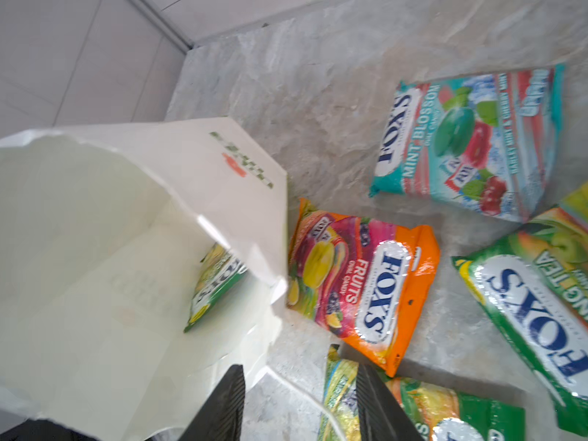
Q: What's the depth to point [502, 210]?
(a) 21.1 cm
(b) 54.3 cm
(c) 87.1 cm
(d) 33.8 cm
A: (a)
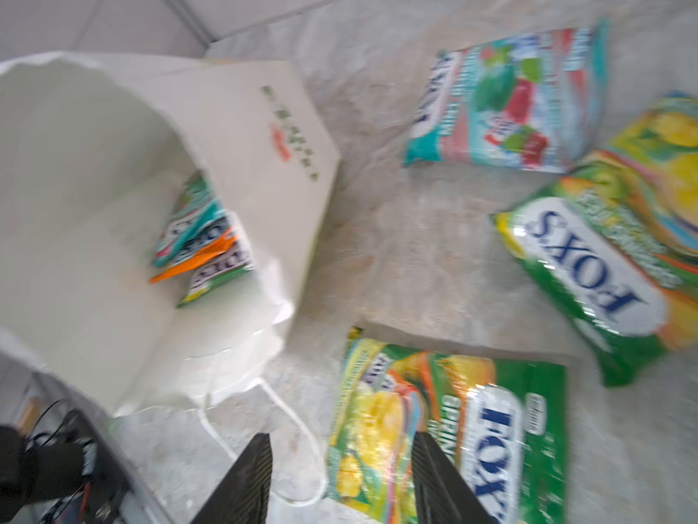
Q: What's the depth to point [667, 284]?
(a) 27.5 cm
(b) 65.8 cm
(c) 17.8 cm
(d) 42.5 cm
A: (c)
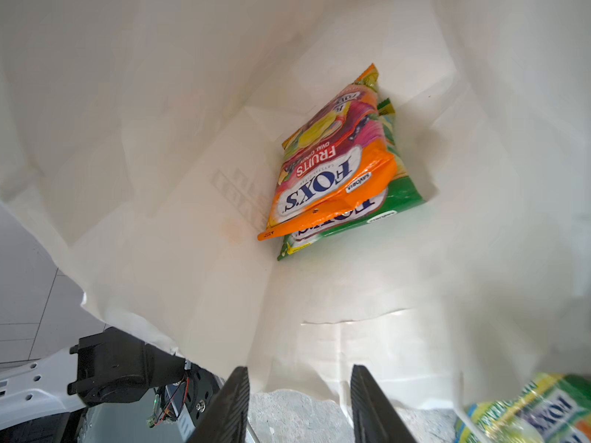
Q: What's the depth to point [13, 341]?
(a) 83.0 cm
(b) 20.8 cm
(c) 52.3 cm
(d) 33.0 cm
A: (c)
